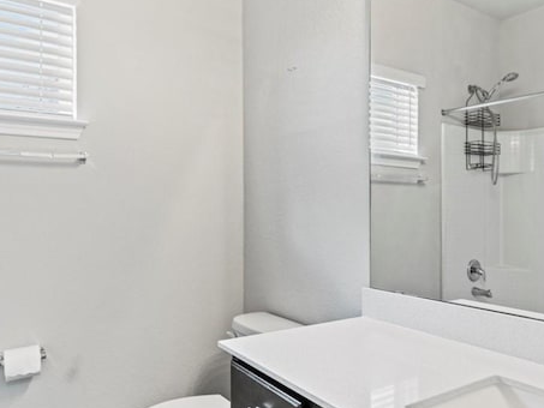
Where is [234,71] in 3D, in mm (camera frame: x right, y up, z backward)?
(-188, 679, -2343)

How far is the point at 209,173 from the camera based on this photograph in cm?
225

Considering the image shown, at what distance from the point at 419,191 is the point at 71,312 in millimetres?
1477

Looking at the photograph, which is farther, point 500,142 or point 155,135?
point 155,135

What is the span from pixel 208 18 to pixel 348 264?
1.43 meters

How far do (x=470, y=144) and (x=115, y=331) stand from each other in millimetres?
1617

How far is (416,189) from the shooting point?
4.75 feet

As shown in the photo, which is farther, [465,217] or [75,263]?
[75,263]

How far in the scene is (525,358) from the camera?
3.47ft

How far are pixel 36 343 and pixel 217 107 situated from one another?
1.33 m

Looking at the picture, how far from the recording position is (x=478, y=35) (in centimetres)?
127

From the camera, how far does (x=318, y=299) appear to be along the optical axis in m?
1.80

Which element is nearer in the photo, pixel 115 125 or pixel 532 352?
pixel 532 352

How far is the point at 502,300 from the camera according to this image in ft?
3.82

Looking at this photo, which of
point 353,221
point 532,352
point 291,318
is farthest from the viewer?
point 291,318

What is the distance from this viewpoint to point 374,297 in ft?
4.95

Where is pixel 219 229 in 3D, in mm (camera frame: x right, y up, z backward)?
(-263, -131, -2264)

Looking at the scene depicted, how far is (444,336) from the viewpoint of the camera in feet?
4.13

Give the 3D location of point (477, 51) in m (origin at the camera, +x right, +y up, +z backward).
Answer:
(0.58, 0.43, -1.26)

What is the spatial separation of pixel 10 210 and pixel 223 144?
98 cm

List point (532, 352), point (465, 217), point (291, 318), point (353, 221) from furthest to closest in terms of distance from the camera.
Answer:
point (291, 318)
point (353, 221)
point (465, 217)
point (532, 352)

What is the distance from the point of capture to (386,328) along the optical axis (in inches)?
54.4

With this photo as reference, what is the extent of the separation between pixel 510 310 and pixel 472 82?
63cm
